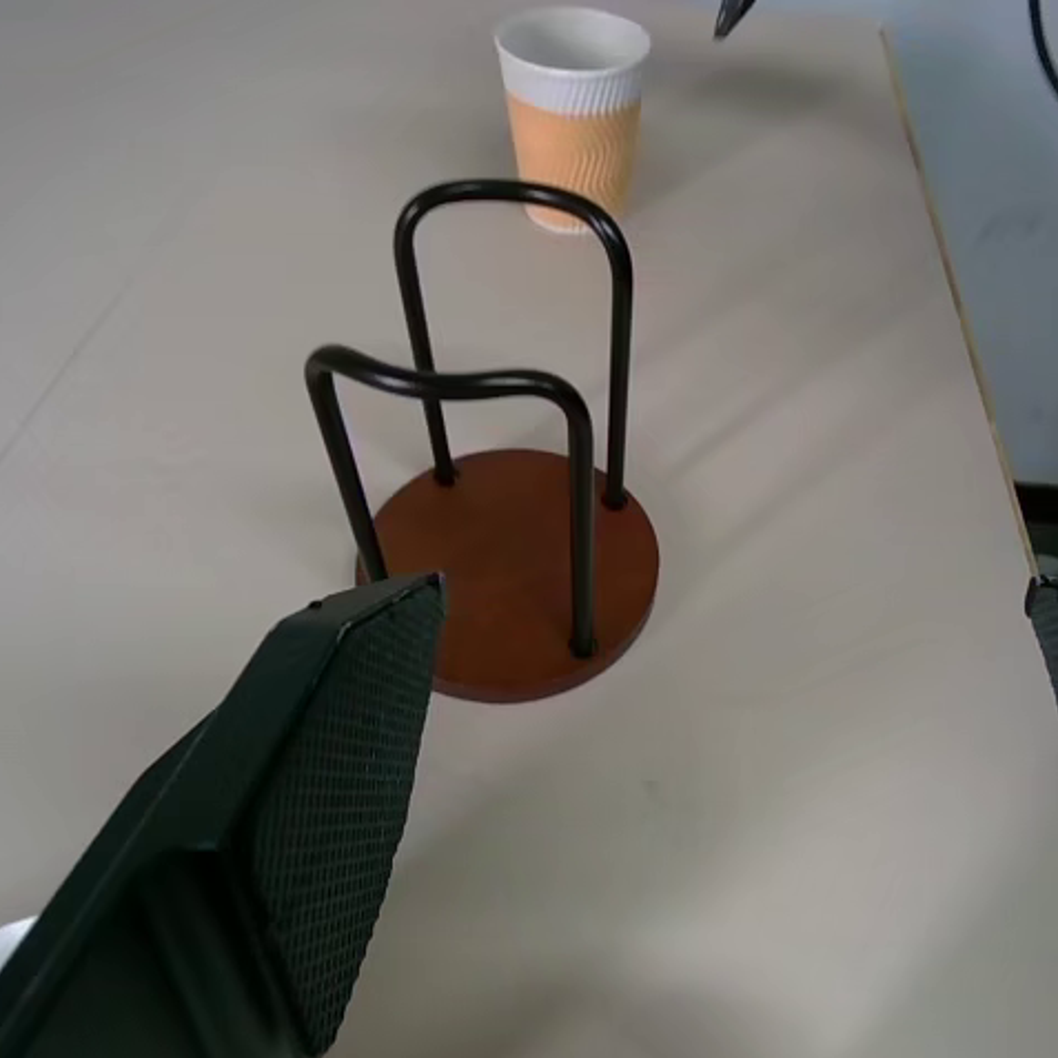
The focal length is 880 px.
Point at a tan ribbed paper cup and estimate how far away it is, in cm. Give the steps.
Pixel: (593, 149)
Edge pixels: (508, 98), (638, 116)
Apparent size = √((638 - 508)² + (116 - 98)²) = 131 px
Real size ≈ 6.2 cm
Distance = focal length · real size / apparent size = 880 · 6.2 / 131 = 41.6 cm
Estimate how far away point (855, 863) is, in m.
0.255
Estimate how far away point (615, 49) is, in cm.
42.6
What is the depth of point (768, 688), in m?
0.288
